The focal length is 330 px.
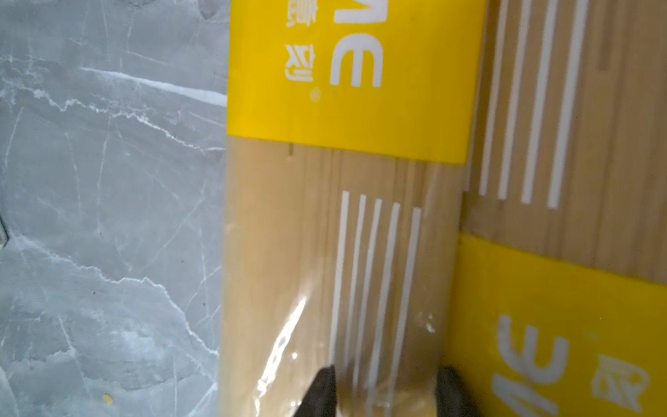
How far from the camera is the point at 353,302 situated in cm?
9.4

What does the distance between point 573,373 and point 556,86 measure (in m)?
0.06

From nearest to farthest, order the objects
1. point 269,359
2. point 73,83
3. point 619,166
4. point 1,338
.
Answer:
point 619,166
point 269,359
point 73,83
point 1,338

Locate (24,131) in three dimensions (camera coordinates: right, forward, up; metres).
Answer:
(-0.180, 0.227, 0.043)

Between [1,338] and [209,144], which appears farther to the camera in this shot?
[1,338]

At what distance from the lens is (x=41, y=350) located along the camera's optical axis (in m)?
0.25

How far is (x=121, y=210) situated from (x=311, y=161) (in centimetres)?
13.6

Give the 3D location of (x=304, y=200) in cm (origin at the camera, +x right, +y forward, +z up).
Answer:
(-0.7, 10.0, 0.2)

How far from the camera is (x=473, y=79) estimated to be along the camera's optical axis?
0.08m

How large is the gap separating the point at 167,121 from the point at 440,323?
0.474ft

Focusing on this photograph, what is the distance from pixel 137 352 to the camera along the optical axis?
0.19 meters

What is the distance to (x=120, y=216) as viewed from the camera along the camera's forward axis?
0.19 meters

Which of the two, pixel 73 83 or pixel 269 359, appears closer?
pixel 269 359

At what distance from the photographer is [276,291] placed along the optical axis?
0.11 m

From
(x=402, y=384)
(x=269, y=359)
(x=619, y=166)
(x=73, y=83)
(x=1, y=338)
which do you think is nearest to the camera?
(x=619, y=166)

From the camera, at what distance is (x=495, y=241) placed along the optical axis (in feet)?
0.25

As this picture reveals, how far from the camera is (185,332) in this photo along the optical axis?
0.567 ft

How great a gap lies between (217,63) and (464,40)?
0.10 metres

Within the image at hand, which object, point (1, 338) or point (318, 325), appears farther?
point (1, 338)

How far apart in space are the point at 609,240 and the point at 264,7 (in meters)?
0.11

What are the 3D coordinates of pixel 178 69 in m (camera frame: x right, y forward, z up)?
(-0.066, 0.155, 0.058)

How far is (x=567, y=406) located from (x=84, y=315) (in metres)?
0.24

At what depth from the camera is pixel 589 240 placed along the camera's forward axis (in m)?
0.06
